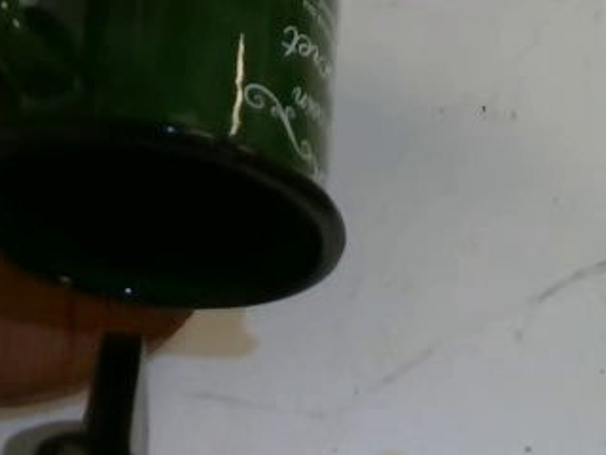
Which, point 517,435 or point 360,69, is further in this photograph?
point 360,69

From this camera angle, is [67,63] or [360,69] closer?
[67,63]

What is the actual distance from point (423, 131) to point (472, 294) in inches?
2.19

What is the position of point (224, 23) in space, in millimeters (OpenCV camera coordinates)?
(-16, -43, 241)

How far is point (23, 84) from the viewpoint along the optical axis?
0.23 m

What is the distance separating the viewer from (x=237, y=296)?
293 millimetres

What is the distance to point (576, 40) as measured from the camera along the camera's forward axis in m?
0.39

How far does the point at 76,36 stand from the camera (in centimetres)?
23.7

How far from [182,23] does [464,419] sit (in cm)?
16.6

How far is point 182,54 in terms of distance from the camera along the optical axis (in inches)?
9.21

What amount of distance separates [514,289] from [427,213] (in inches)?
1.37

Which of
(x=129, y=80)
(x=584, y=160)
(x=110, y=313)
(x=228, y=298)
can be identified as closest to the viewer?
(x=129, y=80)

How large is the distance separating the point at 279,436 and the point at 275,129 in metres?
0.14

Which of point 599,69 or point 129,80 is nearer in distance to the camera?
point 129,80

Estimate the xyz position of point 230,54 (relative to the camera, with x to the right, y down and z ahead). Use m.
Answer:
(-0.015, -0.036, 0.238)

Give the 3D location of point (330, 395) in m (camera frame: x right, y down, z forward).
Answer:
(0.008, 0.050, 0.350)

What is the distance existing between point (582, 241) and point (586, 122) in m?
0.04

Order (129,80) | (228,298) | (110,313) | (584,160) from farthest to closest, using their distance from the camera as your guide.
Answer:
(584,160)
(110,313)
(228,298)
(129,80)

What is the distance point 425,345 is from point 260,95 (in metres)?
0.14

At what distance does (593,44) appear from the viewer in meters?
0.39

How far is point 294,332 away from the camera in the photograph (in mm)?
356

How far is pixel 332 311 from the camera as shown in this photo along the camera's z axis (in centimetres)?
35.8

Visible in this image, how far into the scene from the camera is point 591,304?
1.190ft
